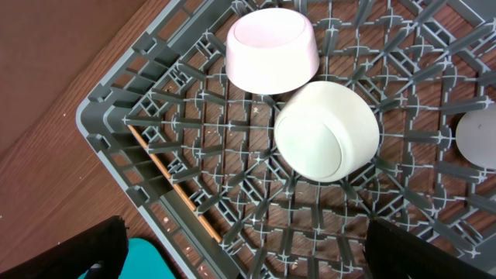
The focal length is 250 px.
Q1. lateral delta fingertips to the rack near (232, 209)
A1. About 0.9 in left, I think.

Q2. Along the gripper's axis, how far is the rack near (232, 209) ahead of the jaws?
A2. Roughly 9.5 in.

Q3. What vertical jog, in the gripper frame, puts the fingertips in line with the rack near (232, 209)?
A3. It's 7.7 in down in the gripper's frame.

